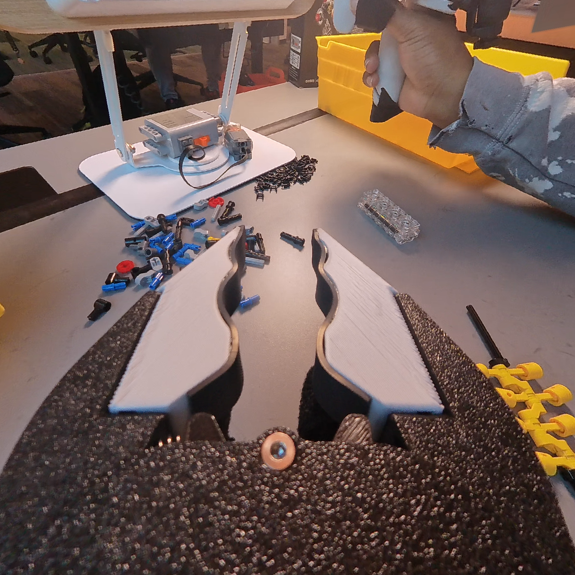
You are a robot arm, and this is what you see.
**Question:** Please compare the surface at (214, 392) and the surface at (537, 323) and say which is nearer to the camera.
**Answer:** It's the surface at (214, 392).

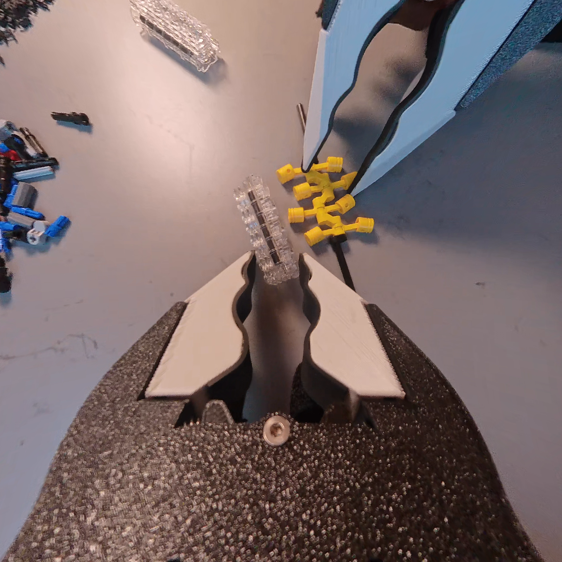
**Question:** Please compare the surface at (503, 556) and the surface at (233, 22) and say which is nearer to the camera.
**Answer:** It's the surface at (503, 556).

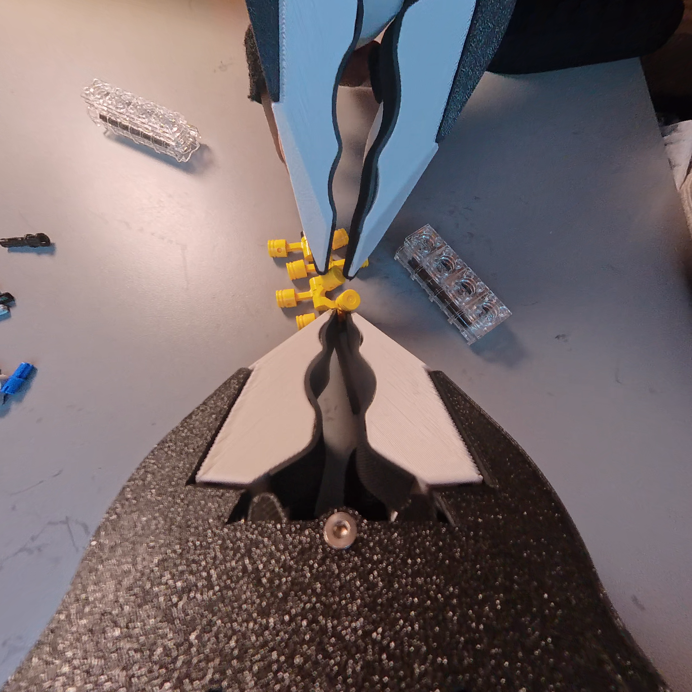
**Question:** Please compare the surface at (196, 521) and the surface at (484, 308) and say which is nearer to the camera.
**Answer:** It's the surface at (196, 521).

